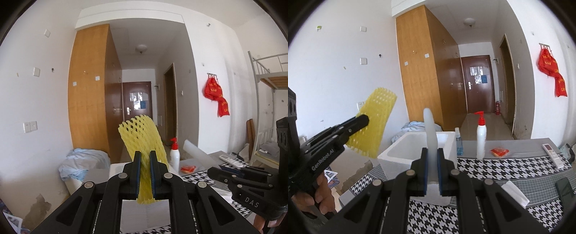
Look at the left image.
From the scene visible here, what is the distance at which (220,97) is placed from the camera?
51.31 inches

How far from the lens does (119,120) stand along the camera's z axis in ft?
9.05

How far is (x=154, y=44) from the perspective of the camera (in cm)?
207.2

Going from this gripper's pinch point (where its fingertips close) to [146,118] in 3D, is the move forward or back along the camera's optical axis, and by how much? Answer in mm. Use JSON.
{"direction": "forward", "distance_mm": 26}

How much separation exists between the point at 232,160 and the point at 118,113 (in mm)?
2460

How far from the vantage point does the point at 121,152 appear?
266.7 centimetres

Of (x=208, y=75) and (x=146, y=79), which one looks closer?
(x=208, y=75)

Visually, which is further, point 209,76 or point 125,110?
point 125,110

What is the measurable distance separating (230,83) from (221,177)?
6.767 feet

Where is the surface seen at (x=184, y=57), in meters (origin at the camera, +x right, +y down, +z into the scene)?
(0.678, -1.153, 1.557)

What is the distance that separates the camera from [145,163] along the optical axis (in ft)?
0.38

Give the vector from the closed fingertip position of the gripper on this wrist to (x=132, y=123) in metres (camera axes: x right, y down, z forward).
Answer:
(-0.017, -0.038, 0.019)

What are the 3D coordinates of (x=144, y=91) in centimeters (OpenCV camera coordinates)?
(0.1, -121.7, 386.0)

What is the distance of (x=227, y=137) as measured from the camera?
1.54m

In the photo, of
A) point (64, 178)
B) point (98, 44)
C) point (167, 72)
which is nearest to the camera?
point (64, 178)

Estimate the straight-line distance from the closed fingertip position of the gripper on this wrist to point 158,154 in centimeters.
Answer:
1.7

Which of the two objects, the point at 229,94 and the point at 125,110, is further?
the point at 125,110

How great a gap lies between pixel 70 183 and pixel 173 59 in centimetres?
275.7

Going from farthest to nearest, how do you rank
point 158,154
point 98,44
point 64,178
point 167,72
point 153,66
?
1. point 153,66
2. point 167,72
3. point 98,44
4. point 64,178
5. point 158,154

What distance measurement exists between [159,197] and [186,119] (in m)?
1.89

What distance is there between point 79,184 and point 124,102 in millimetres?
3234

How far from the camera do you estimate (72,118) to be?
52.64 inches

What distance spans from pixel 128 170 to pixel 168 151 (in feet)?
8.84

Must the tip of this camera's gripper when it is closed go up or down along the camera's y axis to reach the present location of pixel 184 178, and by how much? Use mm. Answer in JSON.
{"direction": "down", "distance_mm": 221}

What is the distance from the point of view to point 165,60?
2.52m

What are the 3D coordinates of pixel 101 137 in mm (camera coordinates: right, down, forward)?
(-594, 169, 1427)

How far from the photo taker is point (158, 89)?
3.58 metres
